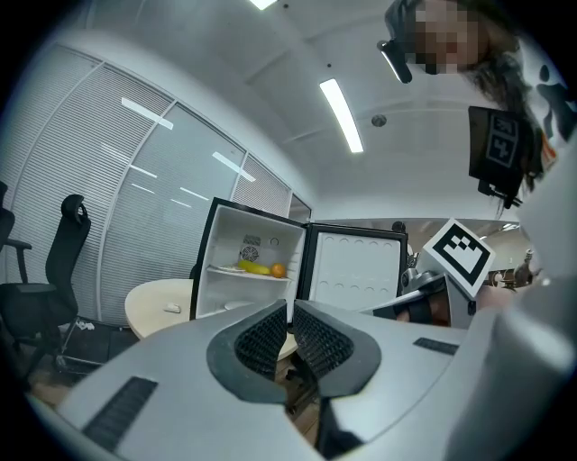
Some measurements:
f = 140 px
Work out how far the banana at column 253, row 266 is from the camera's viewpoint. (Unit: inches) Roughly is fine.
Somewhere near 24 in.

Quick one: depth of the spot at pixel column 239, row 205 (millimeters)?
Maybe 487 mm.

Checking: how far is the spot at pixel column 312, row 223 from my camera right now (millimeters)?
The spot at pixel column 312, row 223 sits about 571 mm away.

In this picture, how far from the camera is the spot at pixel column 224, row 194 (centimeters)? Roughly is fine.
Close to 149 cm.

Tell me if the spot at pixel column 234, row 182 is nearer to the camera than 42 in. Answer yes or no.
No

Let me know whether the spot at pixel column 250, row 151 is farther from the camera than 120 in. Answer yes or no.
No

